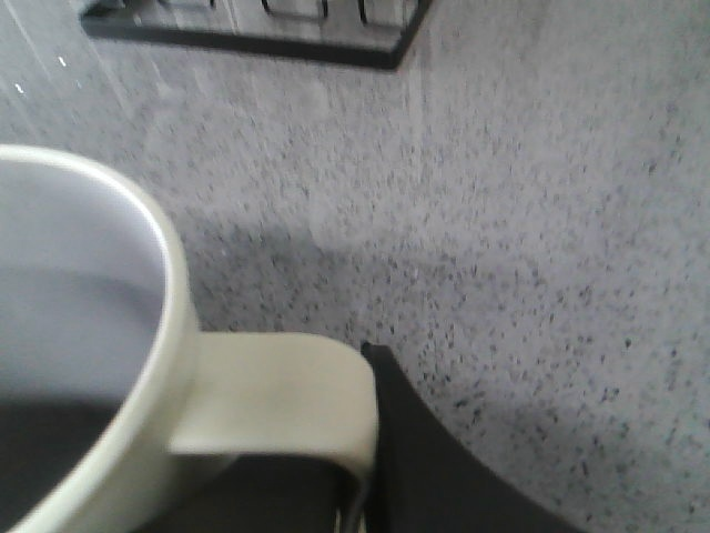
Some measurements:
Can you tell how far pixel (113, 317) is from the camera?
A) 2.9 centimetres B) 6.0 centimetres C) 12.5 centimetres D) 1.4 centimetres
C) 12.5 centimetres
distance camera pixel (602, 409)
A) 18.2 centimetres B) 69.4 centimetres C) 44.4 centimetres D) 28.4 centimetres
A) 18.2 centimetres
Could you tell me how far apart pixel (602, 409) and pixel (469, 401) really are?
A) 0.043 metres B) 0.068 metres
A) 0.043 metres
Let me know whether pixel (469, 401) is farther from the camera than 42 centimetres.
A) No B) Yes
A) No
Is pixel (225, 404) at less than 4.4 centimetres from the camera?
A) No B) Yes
A) No
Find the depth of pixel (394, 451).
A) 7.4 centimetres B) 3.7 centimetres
A) 7.4 centimetres
